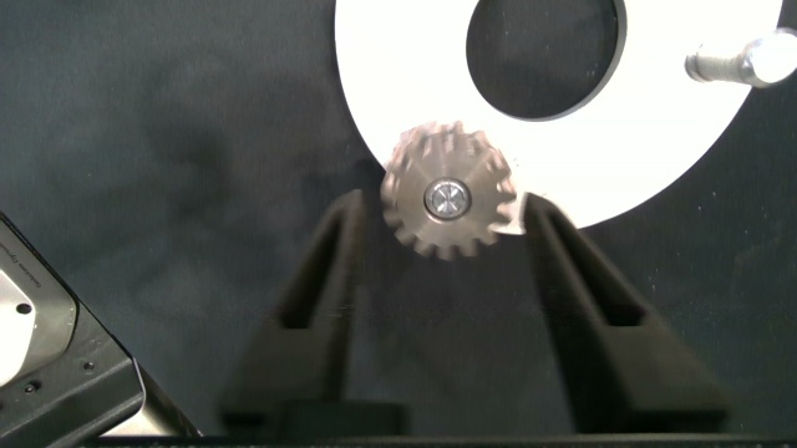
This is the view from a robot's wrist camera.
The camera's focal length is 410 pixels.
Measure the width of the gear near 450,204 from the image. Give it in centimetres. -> Somewhere near 4.0 centimetres.
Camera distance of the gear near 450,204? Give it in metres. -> The gear near 450,204 sits about 0.121 metres away.
